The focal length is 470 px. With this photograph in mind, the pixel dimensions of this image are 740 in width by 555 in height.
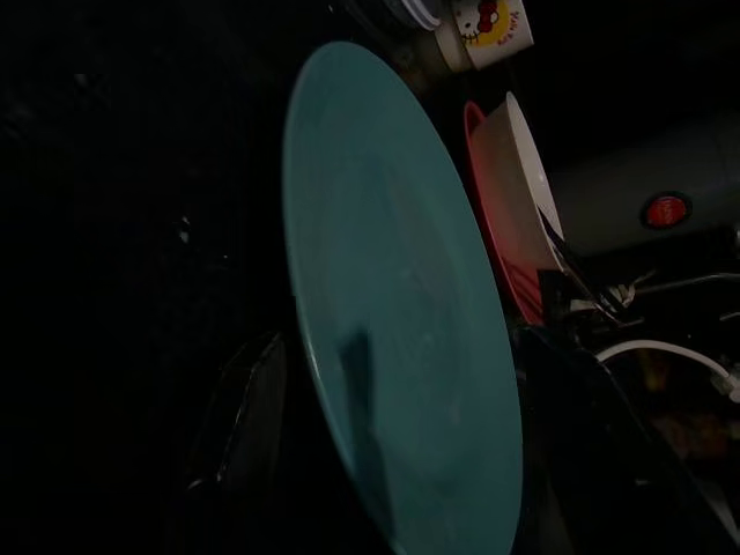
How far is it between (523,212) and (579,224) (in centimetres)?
22.8

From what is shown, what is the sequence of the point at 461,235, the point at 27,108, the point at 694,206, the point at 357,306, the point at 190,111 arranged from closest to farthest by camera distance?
the point at 27,108 → the point at 190,111 → the point at 357,306 → the point at 461,235 → the point at 694,206

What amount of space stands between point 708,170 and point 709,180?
10 mm

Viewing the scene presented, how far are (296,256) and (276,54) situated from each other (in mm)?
92

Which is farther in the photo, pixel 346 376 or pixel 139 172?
pixel 346 376

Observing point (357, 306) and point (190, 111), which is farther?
point (357, 306)

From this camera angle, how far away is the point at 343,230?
0.173 metres

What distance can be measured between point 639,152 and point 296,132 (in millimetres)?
490

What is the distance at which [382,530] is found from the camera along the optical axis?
104 millimetres

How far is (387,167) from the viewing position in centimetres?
22.3

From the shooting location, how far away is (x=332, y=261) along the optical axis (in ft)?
0.514

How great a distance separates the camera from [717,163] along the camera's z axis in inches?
18.09

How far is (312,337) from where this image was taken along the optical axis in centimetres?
10.3

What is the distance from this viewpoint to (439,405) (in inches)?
7.98

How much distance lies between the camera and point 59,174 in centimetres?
8.9

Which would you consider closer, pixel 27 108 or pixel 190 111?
pixel 27 108

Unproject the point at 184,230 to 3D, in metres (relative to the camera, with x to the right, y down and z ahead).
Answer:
(-0.044, -0.011, 0.112)

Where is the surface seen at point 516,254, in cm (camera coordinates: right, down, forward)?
(11.3, -1.7, 36.3)

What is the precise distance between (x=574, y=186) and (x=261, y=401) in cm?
51.3

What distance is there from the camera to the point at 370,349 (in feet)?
0.535

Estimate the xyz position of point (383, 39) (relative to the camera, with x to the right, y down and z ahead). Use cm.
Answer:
(0.8, -14.1, 27.9)

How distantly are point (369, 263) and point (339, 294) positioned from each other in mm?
34

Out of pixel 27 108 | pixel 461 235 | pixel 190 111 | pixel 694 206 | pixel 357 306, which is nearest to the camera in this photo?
pixel 27 108
